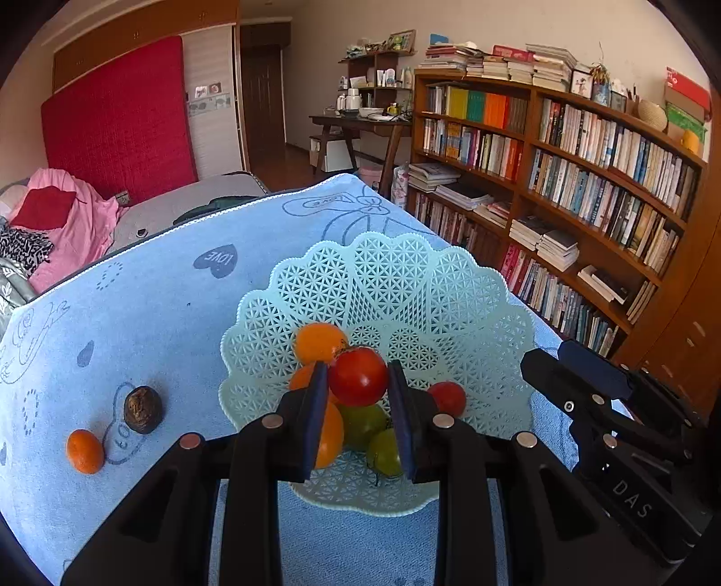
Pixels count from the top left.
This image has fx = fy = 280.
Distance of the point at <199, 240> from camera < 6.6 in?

No.

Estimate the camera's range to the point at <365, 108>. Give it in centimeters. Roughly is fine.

The point at <365, 108> sits about 165 cm away.

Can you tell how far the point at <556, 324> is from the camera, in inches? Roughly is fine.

Depth: 46 in.

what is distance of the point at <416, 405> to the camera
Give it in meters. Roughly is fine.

0.09 m, roughly.

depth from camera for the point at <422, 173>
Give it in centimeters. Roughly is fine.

Estimated at 156 cm.

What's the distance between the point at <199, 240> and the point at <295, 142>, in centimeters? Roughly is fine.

Just about 468 cm.

